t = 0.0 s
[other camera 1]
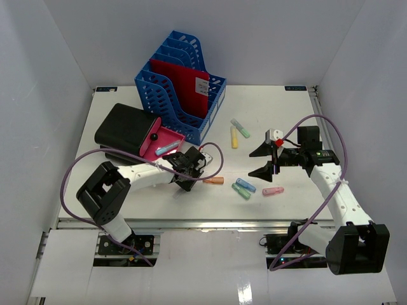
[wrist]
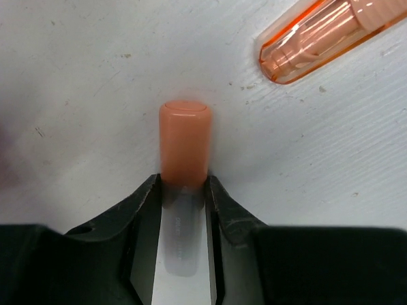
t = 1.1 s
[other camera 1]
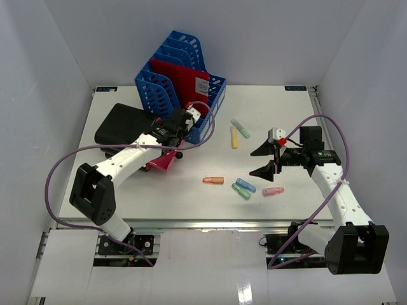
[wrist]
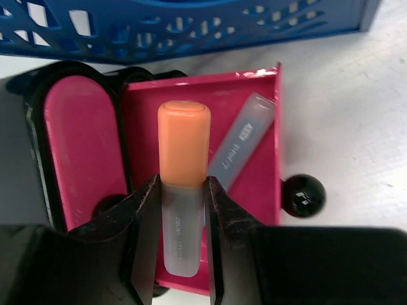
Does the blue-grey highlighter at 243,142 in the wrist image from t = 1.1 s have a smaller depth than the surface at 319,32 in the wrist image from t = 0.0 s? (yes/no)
No
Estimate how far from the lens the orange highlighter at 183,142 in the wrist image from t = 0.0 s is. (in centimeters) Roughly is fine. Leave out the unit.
12
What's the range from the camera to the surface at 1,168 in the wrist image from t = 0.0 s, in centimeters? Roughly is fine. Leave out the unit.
15
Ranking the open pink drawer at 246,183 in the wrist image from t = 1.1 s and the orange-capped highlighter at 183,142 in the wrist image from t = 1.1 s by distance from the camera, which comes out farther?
open pink drawer
